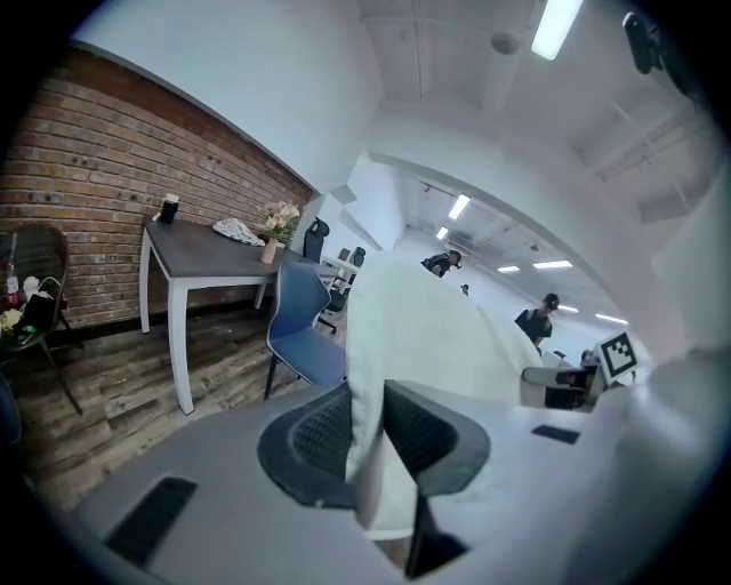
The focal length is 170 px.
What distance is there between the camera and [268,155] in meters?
1.069

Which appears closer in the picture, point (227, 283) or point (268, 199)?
point (227, 283)

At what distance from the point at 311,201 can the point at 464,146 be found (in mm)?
1852

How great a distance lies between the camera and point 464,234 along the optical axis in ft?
17.877

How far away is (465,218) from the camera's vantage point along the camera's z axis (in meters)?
4.381

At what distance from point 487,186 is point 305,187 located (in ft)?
6.306

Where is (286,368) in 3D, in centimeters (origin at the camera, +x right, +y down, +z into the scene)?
(-66.2, 58.9, 123.8)

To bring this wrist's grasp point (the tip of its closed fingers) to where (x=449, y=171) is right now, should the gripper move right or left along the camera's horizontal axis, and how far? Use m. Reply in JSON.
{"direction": "right", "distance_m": 0.839}

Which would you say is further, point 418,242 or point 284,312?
point 418,242

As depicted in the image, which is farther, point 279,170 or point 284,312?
point 279,170

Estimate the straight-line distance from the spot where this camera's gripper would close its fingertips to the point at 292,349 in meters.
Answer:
0.870

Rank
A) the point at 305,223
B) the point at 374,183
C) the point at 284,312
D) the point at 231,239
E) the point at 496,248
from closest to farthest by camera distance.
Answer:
the point at 284,312
the point at 231,239
the point at 305,223
the point at 374,183
the point at 496,248

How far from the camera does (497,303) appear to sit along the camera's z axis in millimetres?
5527

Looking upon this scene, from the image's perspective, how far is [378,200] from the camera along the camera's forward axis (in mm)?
3237

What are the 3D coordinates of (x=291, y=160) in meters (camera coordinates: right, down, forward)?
(-0.647, -1.131, 1.156)

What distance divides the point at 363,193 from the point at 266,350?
261.4cm

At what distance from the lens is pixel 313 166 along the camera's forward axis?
139.2 centimetres

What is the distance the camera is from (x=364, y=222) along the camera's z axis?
315.5 centimetres

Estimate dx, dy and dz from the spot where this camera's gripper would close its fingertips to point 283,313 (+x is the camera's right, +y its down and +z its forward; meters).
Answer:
(-0.436, 0.041, 0.701)

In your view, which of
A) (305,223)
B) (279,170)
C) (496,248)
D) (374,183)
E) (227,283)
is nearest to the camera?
(227,283)

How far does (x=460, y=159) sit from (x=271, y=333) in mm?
2310

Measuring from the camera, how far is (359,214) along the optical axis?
277.4 centimetres

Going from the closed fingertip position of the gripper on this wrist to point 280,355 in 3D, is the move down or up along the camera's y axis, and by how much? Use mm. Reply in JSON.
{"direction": "down", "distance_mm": 241}

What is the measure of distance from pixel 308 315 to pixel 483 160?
2.285m

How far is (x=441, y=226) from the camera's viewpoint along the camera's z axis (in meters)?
5.542

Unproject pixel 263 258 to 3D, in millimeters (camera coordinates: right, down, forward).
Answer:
(-555, -190, 811)

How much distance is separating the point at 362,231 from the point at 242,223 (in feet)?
8.508
